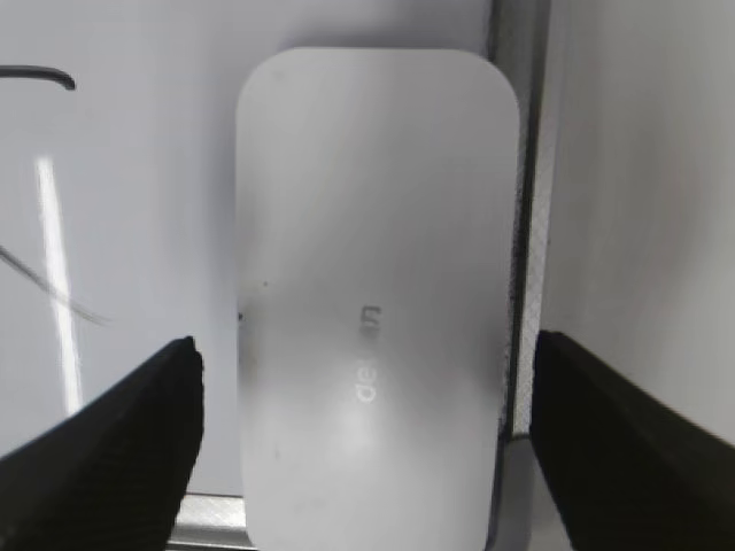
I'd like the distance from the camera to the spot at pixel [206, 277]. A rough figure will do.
16 centimetres

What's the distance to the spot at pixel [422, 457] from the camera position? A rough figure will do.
14 centimetres

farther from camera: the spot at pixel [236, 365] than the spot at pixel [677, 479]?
yes

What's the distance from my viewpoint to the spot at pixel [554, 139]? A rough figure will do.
15 centimetres

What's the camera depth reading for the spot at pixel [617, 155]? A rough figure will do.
16 centimetres

